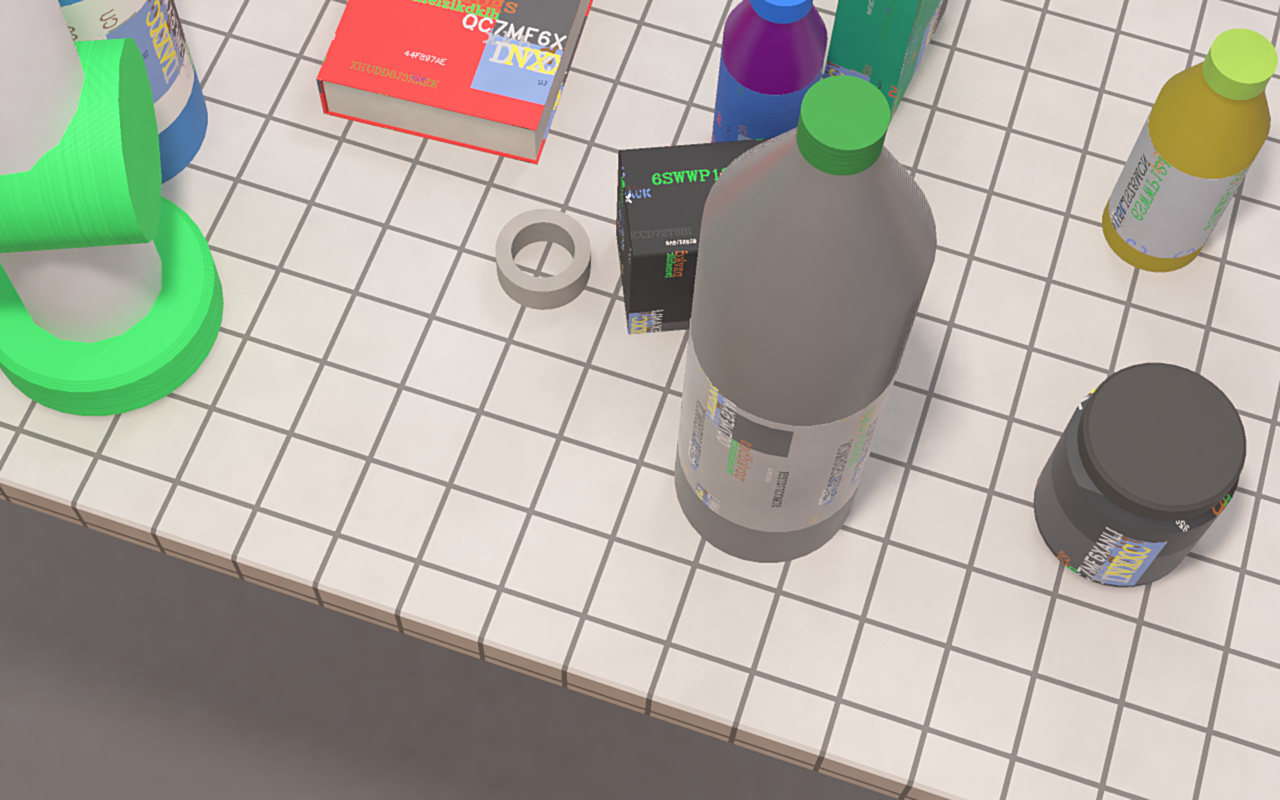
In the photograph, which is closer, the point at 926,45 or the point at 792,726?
the point at 792,726

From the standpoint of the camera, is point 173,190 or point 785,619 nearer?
point 785,619

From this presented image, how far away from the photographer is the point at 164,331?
0.901 m

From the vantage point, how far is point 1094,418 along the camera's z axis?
828 millimetres

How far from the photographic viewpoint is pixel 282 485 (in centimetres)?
90.6

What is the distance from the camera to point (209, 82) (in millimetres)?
1004

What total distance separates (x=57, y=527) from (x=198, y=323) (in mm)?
993

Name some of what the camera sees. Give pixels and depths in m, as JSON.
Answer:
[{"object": "bottle", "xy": [798, 326], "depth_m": 0.684}]

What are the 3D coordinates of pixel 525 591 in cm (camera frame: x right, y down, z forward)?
(-5.4, 9.0, 88.6)

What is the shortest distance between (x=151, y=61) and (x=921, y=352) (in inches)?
15.77

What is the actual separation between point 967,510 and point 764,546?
0.107 metres

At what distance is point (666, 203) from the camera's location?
0.888 meters

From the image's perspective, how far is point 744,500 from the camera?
834mm

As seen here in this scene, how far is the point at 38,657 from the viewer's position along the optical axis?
1766mm

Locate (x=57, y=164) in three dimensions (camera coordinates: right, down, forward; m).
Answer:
(-0.236, -0.096, 0.767)

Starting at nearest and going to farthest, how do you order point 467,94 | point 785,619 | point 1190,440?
1. point 1190,440
2. point 785,619
3. point 467,94

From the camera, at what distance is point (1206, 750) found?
2.828 feet

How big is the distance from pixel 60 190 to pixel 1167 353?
53.6cm
